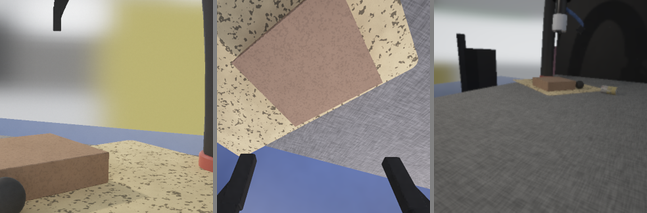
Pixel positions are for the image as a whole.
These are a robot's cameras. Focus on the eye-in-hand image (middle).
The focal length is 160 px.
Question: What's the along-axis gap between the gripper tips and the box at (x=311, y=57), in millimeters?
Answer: 146 mm

